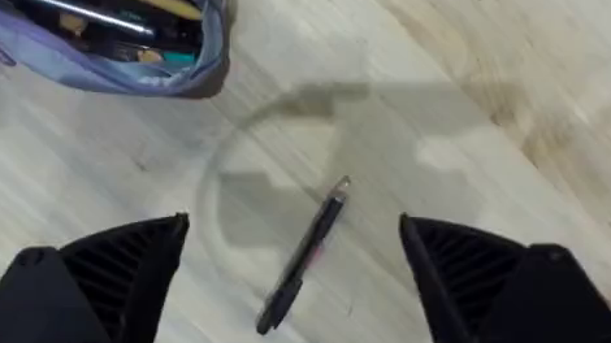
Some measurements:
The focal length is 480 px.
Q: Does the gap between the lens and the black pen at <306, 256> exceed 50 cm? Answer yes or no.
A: no
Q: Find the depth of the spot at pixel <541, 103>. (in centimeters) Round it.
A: around 36 cm
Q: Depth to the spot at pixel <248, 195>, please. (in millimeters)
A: around 371 mm
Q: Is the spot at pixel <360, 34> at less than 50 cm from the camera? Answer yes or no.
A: yes
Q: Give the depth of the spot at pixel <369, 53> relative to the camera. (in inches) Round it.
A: around 14 in
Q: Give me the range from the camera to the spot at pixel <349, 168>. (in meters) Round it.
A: around 0.37 m
